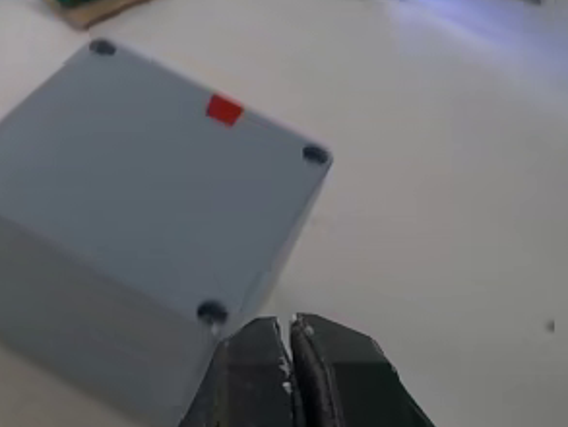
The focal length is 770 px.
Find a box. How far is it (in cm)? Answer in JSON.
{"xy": [125, 218], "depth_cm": 17.5}
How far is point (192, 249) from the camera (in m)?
0.174
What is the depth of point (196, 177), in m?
0.188
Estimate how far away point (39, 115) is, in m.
0.189
